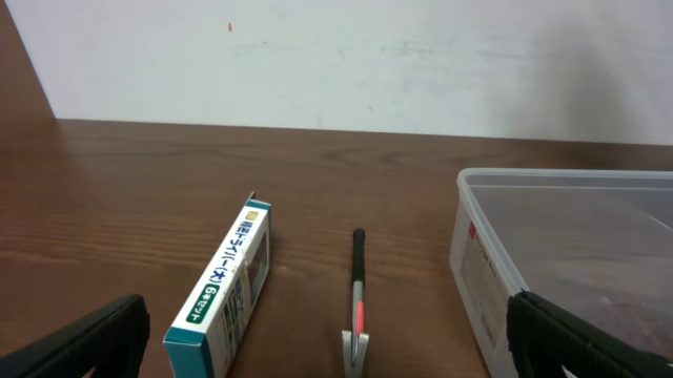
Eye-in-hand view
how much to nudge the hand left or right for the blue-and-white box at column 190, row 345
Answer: left by 1.4 in
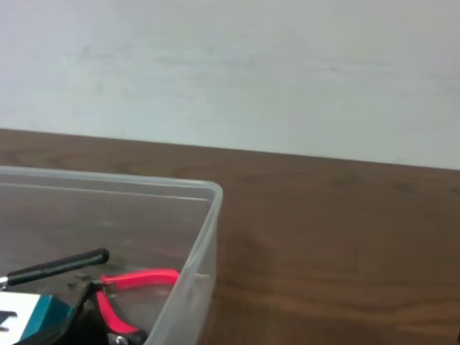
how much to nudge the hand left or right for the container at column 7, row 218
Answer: left by 10.4 in
